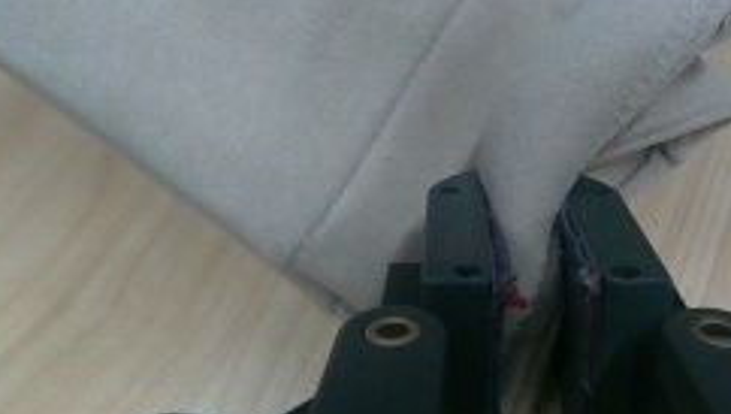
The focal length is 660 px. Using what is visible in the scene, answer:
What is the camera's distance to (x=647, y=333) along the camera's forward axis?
0.07 m

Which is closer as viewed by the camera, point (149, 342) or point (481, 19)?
point (481, 19)

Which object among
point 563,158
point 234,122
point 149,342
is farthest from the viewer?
point 149,342

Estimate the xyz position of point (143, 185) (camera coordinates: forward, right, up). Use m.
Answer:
(0.255, -0.081, 0.008)

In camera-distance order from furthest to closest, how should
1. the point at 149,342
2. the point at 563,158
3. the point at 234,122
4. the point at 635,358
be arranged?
the point at 149,342, the point at 234,122, the point at 563,158, the point at 635,358

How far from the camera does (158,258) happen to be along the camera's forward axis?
238mm

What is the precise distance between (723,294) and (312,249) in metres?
0.13

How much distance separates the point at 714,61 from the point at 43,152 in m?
0.26

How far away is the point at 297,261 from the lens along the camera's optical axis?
124mm

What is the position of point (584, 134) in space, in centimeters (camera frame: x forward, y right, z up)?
(9.9, 3.4, 1.1)

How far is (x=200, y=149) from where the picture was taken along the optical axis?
12.9 cm

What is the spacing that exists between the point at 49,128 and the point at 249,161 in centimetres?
18.6

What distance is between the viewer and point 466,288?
7.6cm

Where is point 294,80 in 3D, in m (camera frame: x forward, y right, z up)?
(0.126, -0.013, 0.024)

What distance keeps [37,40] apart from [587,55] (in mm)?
108

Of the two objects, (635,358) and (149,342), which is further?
(149,342)

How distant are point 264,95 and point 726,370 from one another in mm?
94

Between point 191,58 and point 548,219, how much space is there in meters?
0.08

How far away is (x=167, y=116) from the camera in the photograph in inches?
5.20

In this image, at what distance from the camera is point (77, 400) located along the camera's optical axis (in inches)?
8.66

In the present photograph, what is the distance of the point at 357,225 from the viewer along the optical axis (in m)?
0.12

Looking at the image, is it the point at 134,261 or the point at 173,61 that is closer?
the point at 173,61

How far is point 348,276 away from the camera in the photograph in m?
0.12
